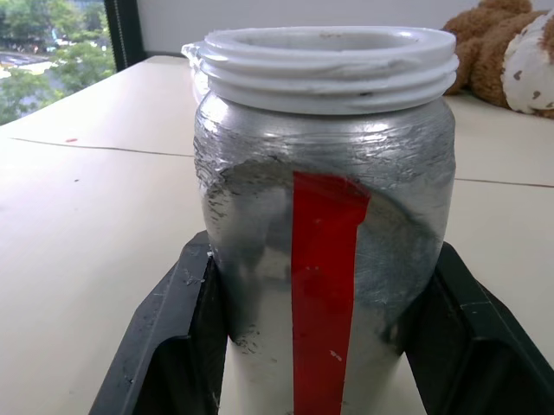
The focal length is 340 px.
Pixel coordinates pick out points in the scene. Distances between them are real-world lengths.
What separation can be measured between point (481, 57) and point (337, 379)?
45.0cm

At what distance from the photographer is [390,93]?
54mm

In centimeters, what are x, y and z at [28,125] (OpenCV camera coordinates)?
(-21.7, -7.3, 29.7)

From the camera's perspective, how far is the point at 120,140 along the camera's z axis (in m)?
0.28

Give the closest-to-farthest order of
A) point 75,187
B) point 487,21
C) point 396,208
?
point 396,208 < point 75,187 < point 487,21

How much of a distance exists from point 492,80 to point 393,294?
429 millimetres

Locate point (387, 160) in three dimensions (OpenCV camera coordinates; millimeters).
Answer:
(18, -8, 56)

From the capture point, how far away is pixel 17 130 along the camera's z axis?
285mm

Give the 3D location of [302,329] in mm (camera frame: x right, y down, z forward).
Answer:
(5, 23, 64)

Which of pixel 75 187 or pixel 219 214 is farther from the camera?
pixel 75 187

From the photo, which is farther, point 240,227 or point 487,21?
point 487,21

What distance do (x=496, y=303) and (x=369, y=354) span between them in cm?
2.5

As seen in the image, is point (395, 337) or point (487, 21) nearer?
point (395, 337)

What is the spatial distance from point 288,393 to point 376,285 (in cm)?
3.3

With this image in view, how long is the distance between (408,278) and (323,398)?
33 millimetres

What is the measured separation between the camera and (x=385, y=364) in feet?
0.24

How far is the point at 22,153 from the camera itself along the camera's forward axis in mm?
251

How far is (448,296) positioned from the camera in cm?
6.3

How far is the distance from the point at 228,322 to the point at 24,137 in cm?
29.0

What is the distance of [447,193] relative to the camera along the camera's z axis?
0.06m

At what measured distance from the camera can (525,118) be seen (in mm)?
363

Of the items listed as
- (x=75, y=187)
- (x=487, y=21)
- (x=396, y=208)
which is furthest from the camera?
(x=487, y=21)

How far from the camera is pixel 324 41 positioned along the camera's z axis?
7.1 cm
